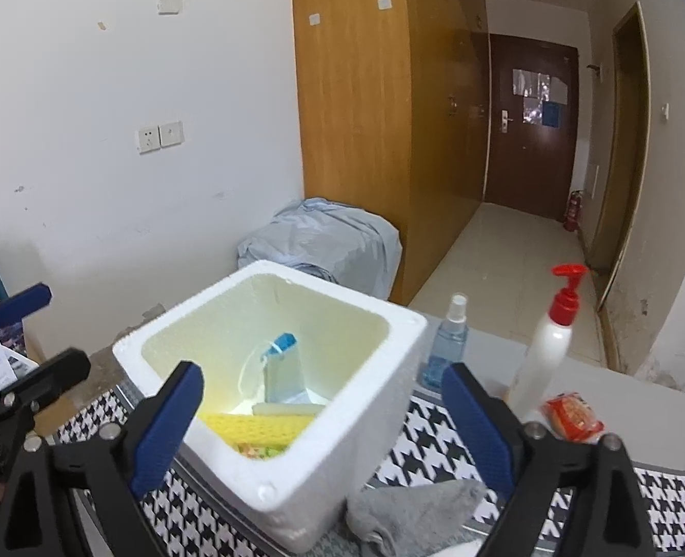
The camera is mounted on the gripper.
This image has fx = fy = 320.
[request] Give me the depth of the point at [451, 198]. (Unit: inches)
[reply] That's 80.2in.
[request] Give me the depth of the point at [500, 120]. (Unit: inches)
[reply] That's 113.3in.
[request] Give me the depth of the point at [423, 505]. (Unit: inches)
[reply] That's 8.8in.
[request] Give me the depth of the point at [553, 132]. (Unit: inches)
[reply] That's 101.7in.
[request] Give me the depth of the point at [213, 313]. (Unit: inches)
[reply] That's 10.0in.
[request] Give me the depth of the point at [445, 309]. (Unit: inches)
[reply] That's 68.0in.
